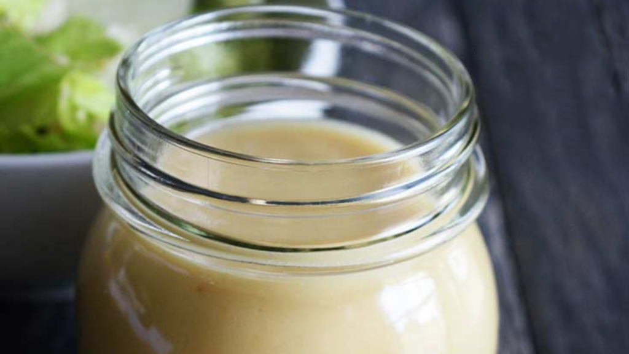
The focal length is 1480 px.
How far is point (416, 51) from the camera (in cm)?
33.6
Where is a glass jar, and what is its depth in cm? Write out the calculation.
Location: (279, 210)
Edge pixels: (105, 201), (486, 188)
Size in the image = sqrt((486 - 105)**2 + (201 - 188)**2) = 381 px
Real size ~ 7.5 cm
Depth = focal length * real size / size in the image = 1480 * 7.5 / 381 = 29.1 cm
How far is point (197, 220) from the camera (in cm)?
28.4
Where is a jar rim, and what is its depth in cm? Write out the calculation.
Location: (433, 147)
Edge pixels: (97, 153), (483, 162)
Size in the image = sqrt((483 - 97)**2 + (162 - 153)**2) = 386 px
Real size ~ 7.6 cm
Depth = focal length * real size / size in the image = 1480 * 7.6 / 386 = 29.1 cm
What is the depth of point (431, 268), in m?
0.295
